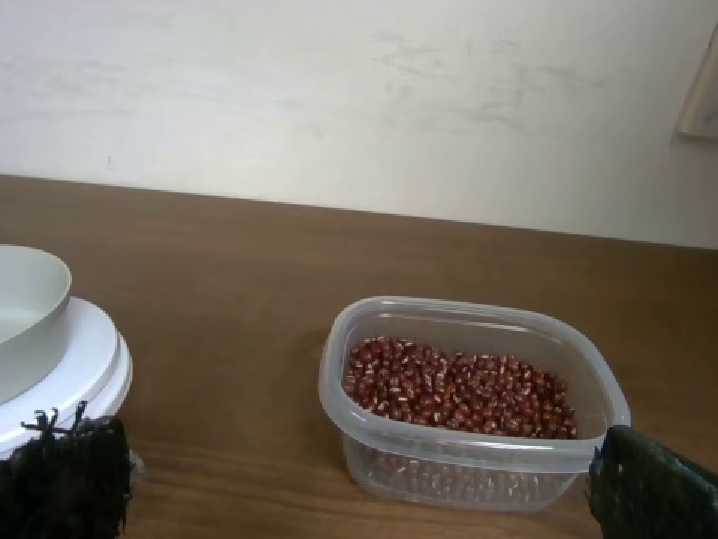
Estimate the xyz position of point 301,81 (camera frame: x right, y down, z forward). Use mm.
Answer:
(-66, -215, 557)

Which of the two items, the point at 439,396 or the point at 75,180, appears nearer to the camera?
the point at 439,396

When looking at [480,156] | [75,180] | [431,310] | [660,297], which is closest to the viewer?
[431,310]

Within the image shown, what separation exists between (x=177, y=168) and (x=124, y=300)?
0.830 ft

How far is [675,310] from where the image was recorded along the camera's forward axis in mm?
479

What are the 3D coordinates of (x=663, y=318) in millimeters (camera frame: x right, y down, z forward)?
(298, 47, 465)

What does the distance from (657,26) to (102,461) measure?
0.624 meters

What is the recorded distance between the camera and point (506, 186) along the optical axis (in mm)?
600

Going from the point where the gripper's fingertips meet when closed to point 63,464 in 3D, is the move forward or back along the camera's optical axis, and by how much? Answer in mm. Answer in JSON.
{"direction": "back", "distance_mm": 19}

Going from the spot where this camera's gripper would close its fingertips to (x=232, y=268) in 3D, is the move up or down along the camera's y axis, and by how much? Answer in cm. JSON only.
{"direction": "up", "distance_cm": 3.5}

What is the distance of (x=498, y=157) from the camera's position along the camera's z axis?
22.98 inches

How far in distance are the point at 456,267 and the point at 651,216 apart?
11.37 inches

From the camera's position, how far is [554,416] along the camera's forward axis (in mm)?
278

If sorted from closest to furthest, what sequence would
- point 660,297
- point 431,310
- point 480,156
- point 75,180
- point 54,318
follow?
point 54,318 < point 431,310 < point 660,297 < point 480,156 < point 75,180

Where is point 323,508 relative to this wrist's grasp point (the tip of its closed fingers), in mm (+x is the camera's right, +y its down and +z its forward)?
(-21, 96, 171)

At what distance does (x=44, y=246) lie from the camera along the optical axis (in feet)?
1.596

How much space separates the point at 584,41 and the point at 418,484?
19.37 inches

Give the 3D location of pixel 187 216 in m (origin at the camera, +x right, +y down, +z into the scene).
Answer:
(-0.200, -0.062, 0.573)

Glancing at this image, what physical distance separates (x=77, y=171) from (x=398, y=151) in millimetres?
412

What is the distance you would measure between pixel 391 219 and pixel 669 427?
374 millimetres

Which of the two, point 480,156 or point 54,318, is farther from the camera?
point 480,156

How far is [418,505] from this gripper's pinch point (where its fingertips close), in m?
0.204

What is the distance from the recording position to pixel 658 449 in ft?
0.257

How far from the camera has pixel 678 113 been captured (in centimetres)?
54.3

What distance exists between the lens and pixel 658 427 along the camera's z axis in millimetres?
338

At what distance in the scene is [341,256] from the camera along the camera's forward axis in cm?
51.7

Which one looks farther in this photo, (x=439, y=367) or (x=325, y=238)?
(x=325, y=238)
